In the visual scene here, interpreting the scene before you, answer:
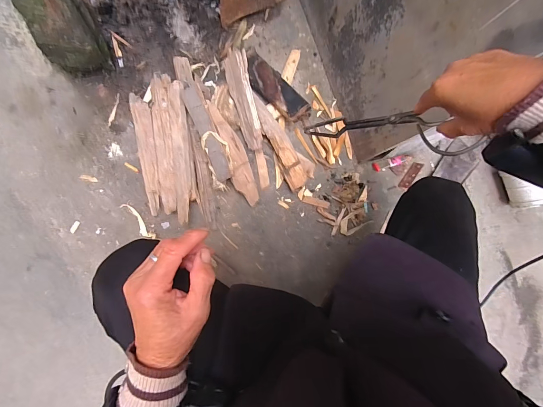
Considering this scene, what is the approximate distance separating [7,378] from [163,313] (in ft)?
1.840

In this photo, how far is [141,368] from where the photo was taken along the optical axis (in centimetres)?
24.4

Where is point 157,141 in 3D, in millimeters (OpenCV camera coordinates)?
(-235, -126, 606)

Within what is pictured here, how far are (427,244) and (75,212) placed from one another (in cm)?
66.4

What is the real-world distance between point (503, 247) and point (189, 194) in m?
0.787

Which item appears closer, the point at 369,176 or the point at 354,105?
the point at 354,105

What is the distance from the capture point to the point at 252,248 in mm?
653

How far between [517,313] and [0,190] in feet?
3.989

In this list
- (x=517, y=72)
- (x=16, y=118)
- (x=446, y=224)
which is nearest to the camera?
(x=517, y=72)

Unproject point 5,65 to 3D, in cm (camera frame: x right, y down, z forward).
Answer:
(-55.3, -28.6, 61.4)

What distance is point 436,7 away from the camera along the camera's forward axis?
370mm

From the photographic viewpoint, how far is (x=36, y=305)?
568mm

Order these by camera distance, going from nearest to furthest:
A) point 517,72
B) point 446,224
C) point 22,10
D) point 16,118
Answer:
point 517,72
point 446,224
point 22,10
point 16,118

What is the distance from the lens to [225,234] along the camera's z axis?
65.0cm

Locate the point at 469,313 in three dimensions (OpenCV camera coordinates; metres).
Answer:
(0.264, 0.147, 0.395)

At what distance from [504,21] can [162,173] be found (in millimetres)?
563

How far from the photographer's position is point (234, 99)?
24.37 inches

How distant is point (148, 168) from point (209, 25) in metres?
0.355

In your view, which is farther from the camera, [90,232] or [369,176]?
[369,176]

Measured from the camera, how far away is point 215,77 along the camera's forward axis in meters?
0.659

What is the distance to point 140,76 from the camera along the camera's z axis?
25.65 inches

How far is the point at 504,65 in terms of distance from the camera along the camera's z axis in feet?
0.754
